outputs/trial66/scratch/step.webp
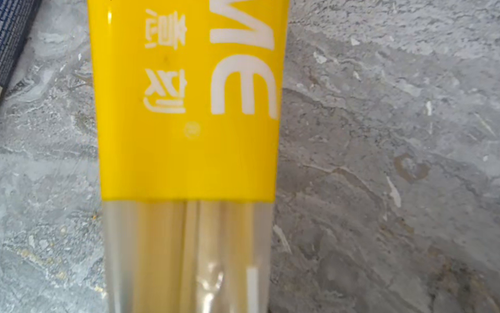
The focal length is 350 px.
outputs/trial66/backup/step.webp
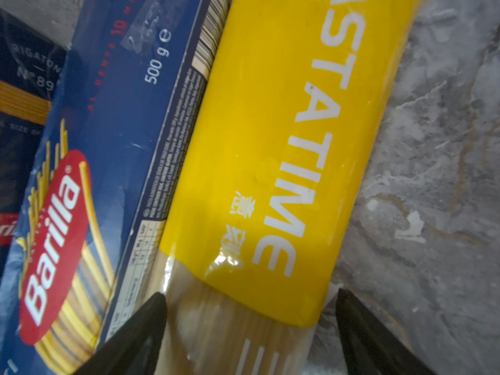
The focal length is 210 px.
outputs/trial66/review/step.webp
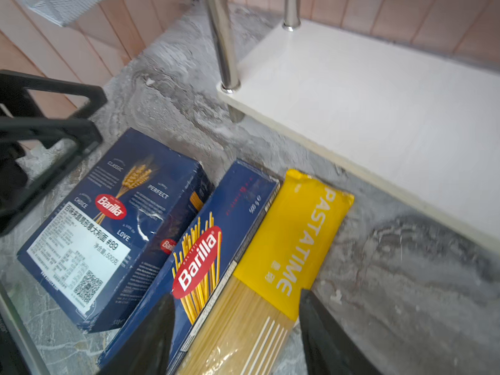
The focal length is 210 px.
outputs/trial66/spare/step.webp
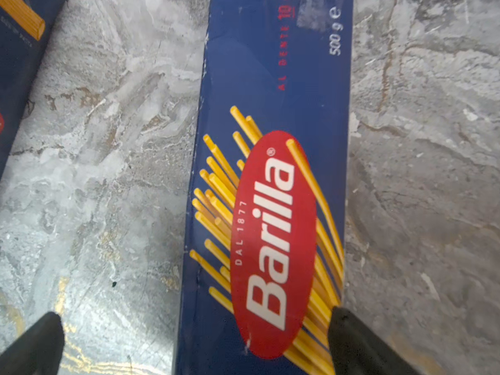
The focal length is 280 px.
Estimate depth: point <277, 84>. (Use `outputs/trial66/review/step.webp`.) Somewhere near 30.3 centimetres.
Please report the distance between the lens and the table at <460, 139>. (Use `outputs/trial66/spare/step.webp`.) Approximately 17.2 centimetres.
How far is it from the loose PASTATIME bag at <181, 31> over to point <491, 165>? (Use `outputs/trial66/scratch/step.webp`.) Estimated: 17.0 centimetres.
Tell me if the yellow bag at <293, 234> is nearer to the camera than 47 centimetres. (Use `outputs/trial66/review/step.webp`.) Yes.
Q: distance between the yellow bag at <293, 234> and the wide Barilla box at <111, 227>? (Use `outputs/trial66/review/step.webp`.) I get 20.4 centimetres.
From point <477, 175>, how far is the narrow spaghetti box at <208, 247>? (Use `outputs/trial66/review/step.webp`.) About 28.2 centimetres, straight-line.
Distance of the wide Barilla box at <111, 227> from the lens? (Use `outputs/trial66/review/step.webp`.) I'd say 22.1 centimetres.
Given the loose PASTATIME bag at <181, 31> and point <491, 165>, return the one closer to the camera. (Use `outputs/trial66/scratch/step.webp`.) That would be the loose PASTATIME bag at <181, 31>.
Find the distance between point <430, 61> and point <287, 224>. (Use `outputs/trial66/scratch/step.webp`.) The distance is about 10.4 centimetres.
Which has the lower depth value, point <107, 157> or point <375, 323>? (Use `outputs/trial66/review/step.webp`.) Point <375, 323> is nearer the lens.
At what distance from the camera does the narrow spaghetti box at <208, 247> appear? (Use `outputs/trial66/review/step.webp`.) The camera is 23.9 centimetres from the narrow spaghetti box at <208, 247>.
